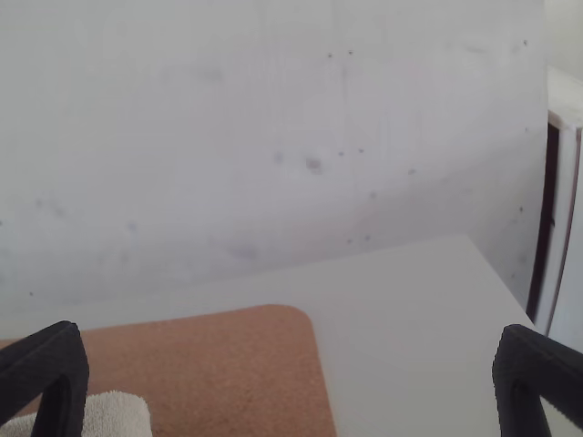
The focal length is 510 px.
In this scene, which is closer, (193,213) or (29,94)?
(29,94)

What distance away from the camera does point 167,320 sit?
46.3 cm

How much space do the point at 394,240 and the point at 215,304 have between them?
46.7 centimetres

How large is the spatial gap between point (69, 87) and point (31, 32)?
0.401 ft

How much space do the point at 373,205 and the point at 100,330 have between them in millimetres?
524

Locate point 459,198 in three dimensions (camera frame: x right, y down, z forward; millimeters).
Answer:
(284, -54, 845)

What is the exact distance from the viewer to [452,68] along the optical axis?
72.4 centimetres

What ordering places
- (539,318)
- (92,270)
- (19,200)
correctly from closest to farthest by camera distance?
(19,200) → (92,270) → (539,318)

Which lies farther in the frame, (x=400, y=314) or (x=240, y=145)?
(x=240, y=145)

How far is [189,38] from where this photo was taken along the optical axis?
26.09 inches

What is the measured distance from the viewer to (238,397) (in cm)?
35.3

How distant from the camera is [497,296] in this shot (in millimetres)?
430

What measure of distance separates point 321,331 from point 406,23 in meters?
0.496

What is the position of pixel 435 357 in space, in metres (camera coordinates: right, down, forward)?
(0.110, 0.102, 0.376)

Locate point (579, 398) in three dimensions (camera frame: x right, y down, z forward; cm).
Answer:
(4.5, 2.7, 6.3)

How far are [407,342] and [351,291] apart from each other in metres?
0.092

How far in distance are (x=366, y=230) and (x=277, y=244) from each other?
0.504ft

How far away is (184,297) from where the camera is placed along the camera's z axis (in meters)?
0.498

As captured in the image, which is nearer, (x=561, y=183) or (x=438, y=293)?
(x=438, y=293)

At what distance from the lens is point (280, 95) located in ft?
2.372

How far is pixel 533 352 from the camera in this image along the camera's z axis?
8.1 centimetres

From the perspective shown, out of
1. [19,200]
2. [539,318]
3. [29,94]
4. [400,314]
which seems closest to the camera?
[400,314]

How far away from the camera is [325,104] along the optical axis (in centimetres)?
73.8
